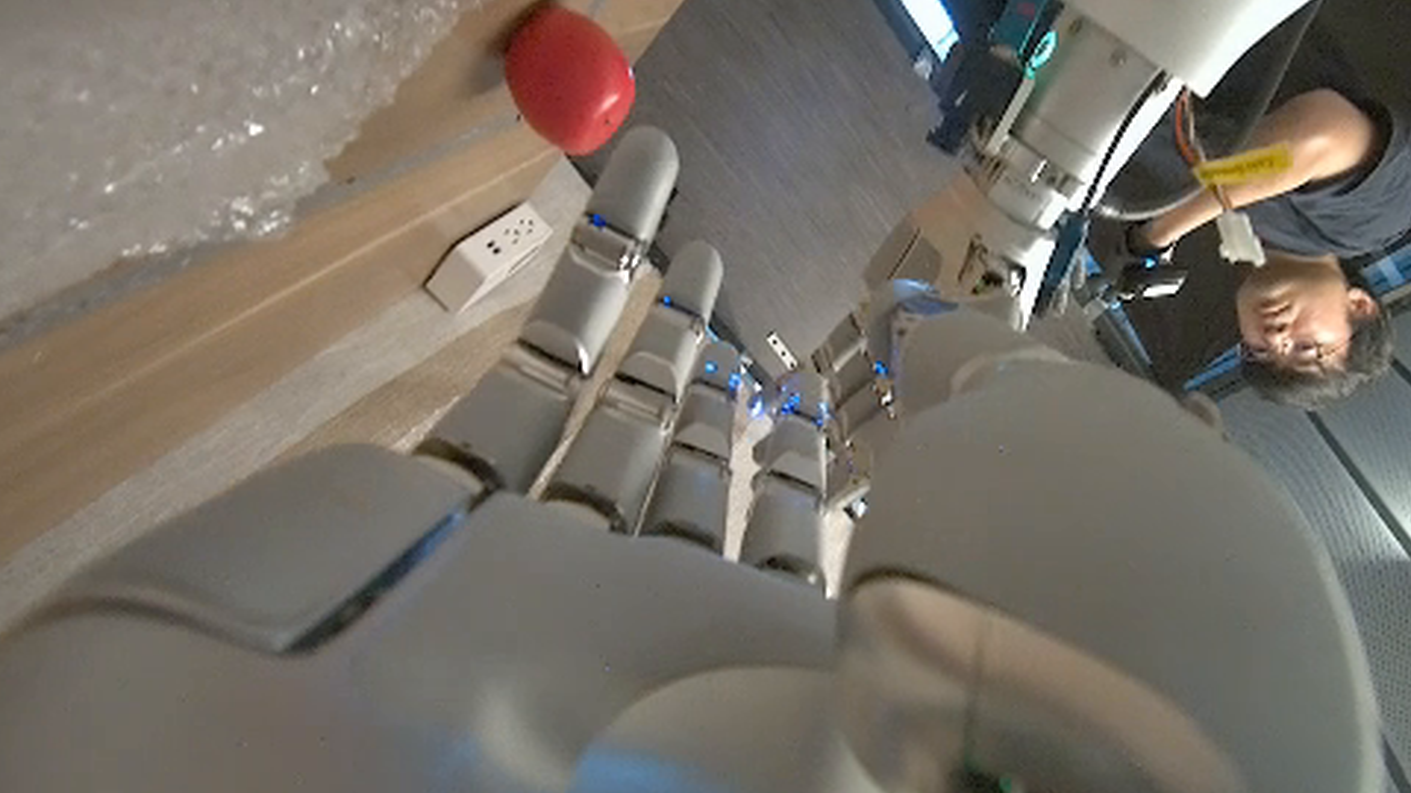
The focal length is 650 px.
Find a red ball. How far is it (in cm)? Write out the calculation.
Pixel: (565, 63)
Endpoints: (528, 119), (610, 38)
Span in pixels = √((610 - 528)² + (119 - 38)²) = 115 px
Physical span ≈ 6.7 cm
Depth = focal length × physical span / span in pixels = 650 × 6.7 / 115 = 37.9 cm
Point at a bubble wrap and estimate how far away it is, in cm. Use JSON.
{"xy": [127, 10], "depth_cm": 17.6}
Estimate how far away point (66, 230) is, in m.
0.219
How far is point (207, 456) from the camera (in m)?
0.493
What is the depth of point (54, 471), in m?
0.353
